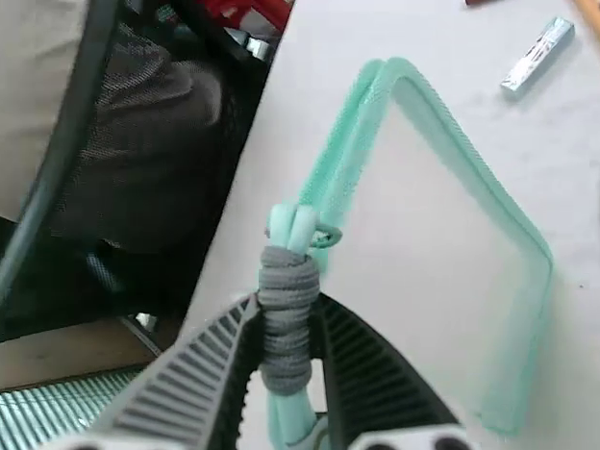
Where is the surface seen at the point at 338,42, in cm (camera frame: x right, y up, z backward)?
(4.0, 18.6, -44.8)

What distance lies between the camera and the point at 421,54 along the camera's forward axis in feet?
1.284

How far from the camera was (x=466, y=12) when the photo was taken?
372 millimetres

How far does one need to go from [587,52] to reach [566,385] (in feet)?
0.760

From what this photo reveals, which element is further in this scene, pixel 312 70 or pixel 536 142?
pixel 312 70

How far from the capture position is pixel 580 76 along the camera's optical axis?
0.313 meters

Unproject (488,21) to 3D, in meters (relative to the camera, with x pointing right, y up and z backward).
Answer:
(0.154, 0.166, -0.359)

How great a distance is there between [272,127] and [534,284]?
1.010 feet

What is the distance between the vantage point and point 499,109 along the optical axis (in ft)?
1.134

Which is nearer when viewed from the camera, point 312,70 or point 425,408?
point 425,408

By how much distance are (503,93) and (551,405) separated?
231 mm

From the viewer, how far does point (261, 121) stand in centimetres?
50.4

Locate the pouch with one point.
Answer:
(451,159)

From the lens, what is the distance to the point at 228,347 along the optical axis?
0.338 ft

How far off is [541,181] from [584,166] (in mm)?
27

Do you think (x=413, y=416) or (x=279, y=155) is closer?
(x=413, y=416)

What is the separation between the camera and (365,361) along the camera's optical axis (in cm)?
10.0

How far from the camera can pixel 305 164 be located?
45.5cm
